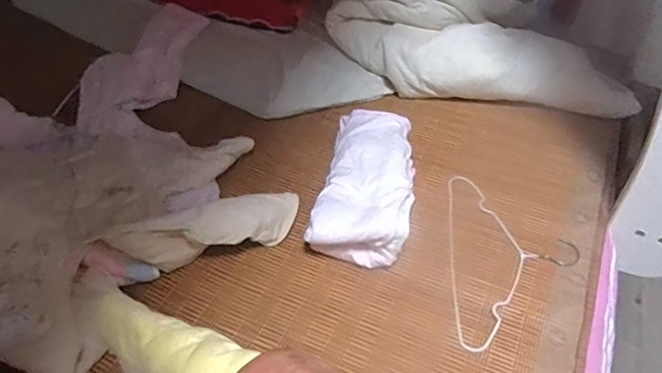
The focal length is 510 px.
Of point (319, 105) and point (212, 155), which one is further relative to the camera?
point (319, 105)

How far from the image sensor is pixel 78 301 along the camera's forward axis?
61.4cm

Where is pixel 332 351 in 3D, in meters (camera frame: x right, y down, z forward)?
(0.002, 0.212, 0.651)

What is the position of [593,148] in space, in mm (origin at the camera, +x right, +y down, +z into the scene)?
(444, -64, 858)

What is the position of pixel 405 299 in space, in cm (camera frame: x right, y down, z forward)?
(10.3, 15.6, 70.1)

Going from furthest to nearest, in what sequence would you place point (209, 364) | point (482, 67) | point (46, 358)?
point (482, 67) > point (46, 358) > point (209, 364)

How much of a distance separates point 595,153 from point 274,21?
0.673m

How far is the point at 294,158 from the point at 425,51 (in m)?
0.310

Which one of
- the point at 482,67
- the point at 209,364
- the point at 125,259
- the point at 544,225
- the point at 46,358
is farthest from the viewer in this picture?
the point at 482,67

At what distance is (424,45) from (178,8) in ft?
1.710

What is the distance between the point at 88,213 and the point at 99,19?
0.905m

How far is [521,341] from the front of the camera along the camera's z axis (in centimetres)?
64.6

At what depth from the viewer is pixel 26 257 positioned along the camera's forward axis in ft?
1.950

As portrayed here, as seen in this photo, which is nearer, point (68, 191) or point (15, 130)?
point (68, 191)

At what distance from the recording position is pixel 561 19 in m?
1.177

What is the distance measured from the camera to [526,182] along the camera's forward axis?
0.810m

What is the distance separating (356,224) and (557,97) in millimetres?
485

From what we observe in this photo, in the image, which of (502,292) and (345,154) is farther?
(345,154)

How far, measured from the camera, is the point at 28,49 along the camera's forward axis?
114.5 cm

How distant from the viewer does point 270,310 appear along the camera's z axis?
0.685 m

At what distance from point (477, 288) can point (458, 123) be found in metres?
0.340

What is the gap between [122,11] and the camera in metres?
1.434

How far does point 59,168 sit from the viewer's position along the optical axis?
734mm
